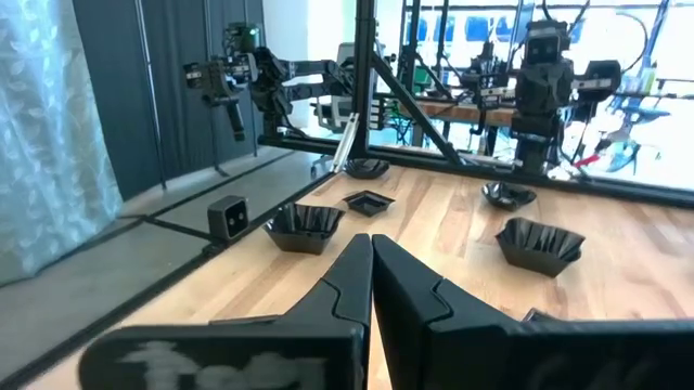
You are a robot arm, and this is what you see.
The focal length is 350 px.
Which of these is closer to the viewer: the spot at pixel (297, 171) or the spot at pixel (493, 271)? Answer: spot at pixel (493, 271)
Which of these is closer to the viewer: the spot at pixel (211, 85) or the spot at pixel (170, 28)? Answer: spot at pixel (211, 85)
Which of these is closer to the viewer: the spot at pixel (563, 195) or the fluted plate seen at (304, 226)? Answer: fluted plate seen at (304, 226)
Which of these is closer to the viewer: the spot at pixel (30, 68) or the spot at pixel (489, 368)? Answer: spot at pixel (489, 368)
